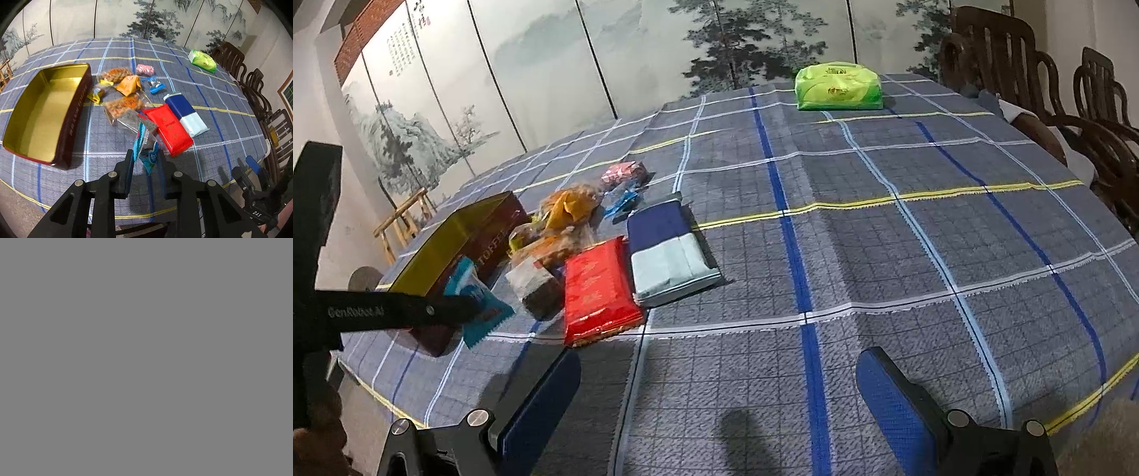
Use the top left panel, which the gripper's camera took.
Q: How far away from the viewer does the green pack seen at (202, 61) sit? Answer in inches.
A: 16.3 in.
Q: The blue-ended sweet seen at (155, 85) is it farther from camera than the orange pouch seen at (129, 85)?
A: Yes.
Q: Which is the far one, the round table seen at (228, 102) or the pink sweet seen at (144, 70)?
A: The round table.
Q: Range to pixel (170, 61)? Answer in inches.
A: 15.8 in.
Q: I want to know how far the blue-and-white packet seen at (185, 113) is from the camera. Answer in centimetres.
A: 23.8 cm.
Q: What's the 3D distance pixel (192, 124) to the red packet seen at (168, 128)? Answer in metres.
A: 0.058 m.
